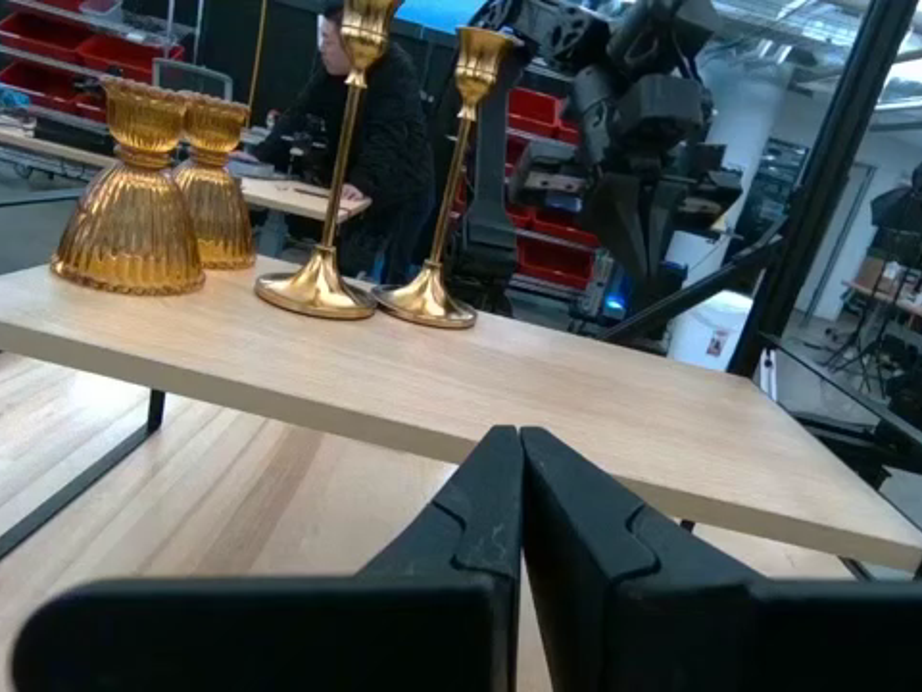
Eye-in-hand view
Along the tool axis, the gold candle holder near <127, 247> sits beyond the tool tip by 19 cm.
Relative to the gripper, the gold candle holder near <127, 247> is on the left.
